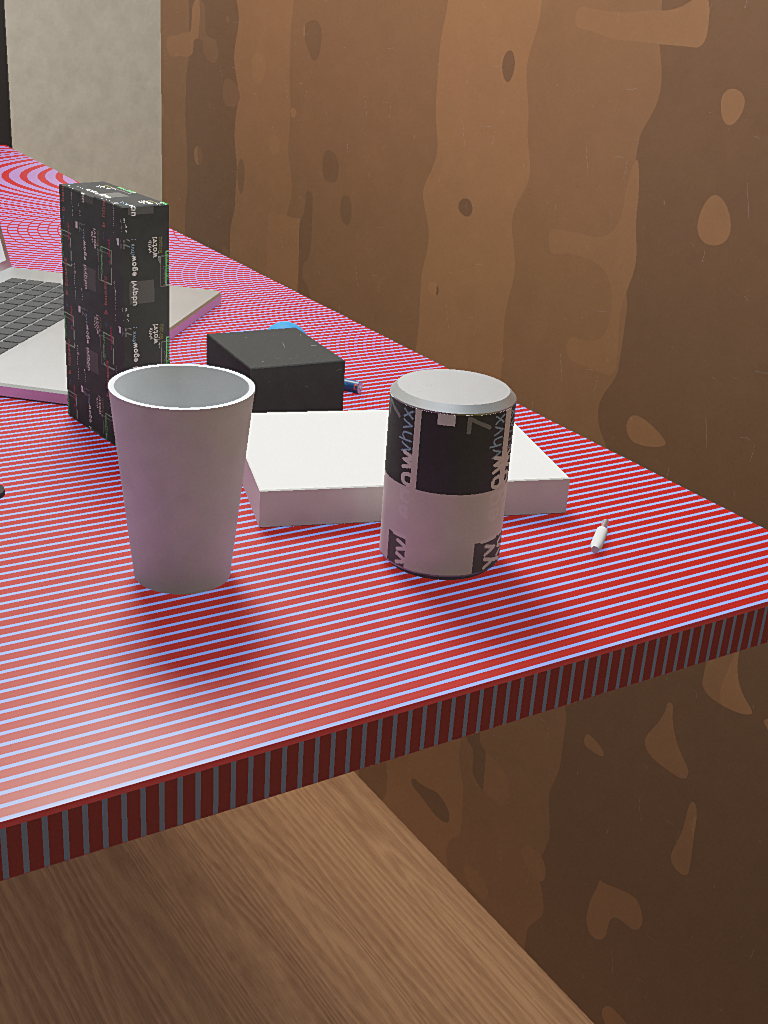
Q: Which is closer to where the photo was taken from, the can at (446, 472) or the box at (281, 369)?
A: can
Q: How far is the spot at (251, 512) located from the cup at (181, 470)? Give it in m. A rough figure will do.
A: 0.15
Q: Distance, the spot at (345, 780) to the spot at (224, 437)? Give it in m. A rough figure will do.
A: 1.48
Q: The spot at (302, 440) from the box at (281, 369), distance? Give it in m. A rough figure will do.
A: 0.11
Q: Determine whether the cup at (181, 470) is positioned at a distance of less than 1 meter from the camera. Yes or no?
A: Yes
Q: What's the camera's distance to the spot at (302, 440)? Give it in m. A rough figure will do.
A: 0.87
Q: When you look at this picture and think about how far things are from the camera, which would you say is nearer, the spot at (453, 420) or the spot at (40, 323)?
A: spot at (453, 420)
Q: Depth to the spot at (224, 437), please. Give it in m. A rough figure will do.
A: 0.67
